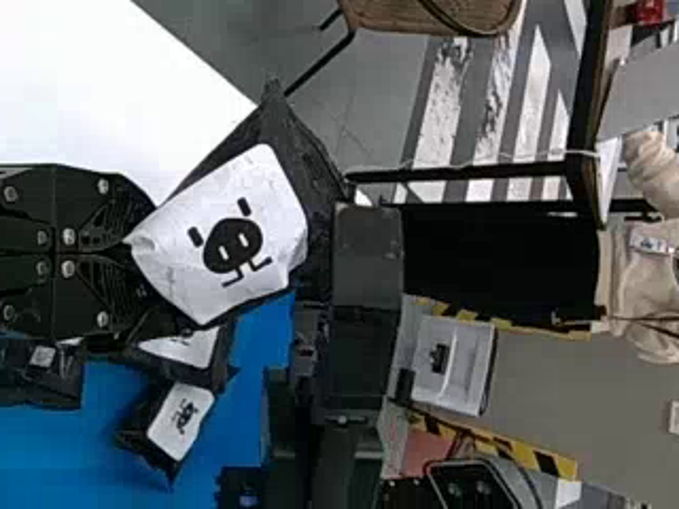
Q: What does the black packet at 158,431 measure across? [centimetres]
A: Just about 6.5 centimetres.
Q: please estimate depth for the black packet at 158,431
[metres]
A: The depth is 0.399 metres.
